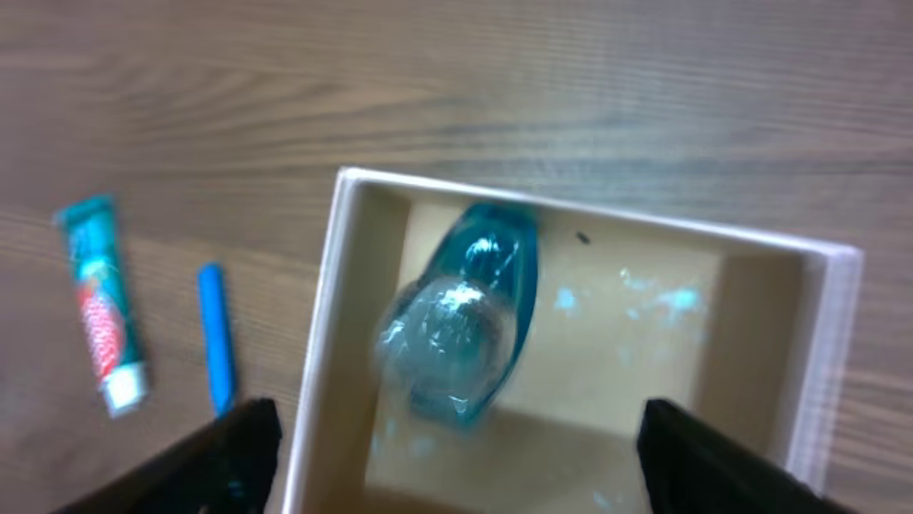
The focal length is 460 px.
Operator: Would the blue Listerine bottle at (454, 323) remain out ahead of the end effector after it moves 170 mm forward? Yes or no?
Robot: no
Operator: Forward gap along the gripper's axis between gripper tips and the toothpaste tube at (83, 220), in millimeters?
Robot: It's 227 mm.
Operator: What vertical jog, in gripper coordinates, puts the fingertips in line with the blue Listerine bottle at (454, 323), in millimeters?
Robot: You'd move 26 mm down.
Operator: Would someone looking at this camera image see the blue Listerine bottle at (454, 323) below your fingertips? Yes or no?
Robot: No.
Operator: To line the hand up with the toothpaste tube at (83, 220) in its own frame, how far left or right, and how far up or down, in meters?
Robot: You'd move 0.259 m left and 0.040 m down.
